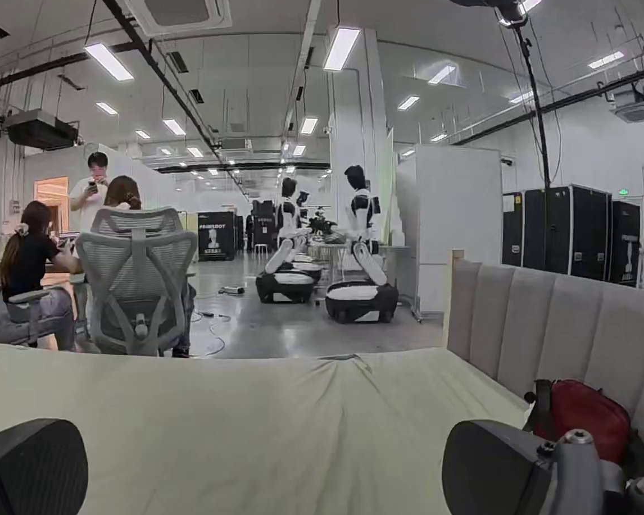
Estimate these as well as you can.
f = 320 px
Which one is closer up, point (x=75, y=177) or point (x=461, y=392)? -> point (x=461, y=392)
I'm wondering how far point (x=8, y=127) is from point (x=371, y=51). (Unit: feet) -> roughly 25.0 ft
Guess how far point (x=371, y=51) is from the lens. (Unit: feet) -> roughly 18.7 ft
